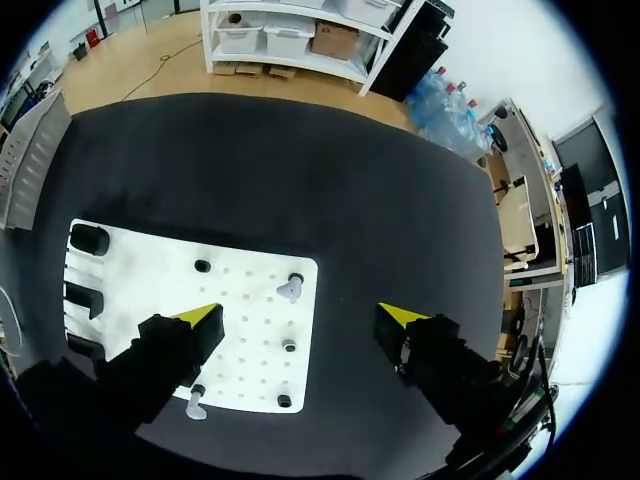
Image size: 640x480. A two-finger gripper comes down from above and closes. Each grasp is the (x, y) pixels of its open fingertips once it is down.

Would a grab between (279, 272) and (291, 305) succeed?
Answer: Yes

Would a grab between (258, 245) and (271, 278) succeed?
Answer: No

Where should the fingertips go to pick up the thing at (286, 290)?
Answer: [[279, 308], [292, 264]]

